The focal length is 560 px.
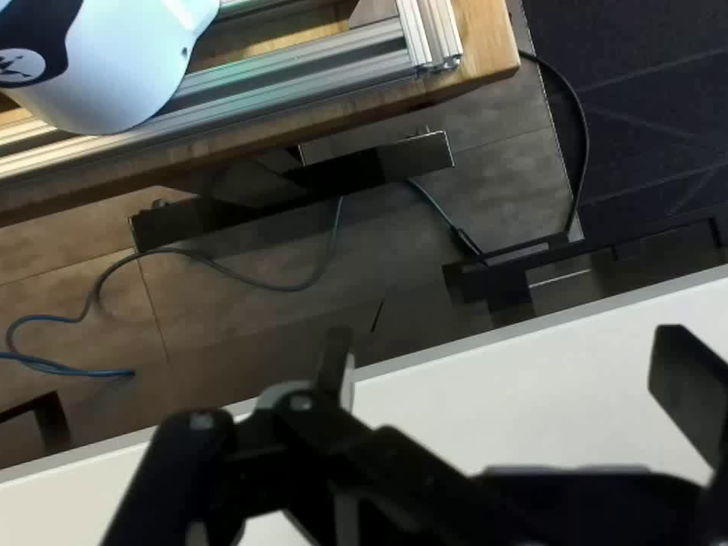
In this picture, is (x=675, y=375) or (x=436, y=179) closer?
(x=675, y=375)

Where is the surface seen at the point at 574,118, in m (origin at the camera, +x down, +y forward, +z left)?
(-0.289, 1.017, -0.393)

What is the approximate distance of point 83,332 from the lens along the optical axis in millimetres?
1284

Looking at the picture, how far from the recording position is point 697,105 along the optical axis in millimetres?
992

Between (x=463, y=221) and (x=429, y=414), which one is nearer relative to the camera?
(x=429, y=414)

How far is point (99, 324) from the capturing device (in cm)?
127.9

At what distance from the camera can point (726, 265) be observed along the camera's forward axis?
309mm

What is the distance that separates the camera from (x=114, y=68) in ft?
1.113

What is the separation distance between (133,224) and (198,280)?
0.173 meters

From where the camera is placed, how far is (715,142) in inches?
39.06

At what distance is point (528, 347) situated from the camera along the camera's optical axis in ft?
1.005

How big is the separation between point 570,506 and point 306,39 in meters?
0.407

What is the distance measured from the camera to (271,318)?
122.8cm

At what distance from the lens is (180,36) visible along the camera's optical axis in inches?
14.61

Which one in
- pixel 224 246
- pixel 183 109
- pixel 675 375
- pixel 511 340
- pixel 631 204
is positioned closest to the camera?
pixel 675 375

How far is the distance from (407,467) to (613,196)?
1052mm

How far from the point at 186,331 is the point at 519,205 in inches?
30.09

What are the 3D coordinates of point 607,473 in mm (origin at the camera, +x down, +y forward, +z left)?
(35, 94, -42)

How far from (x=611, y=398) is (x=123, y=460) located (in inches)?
11.02

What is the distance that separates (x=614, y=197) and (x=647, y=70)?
0.241m

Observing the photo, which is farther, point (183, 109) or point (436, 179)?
point (436, 179)

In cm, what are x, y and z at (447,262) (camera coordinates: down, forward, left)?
(-2.2, 112.2, -17.1)

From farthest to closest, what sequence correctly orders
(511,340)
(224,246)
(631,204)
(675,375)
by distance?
(224,246)
(631,204)
(511,340)
(675,375)
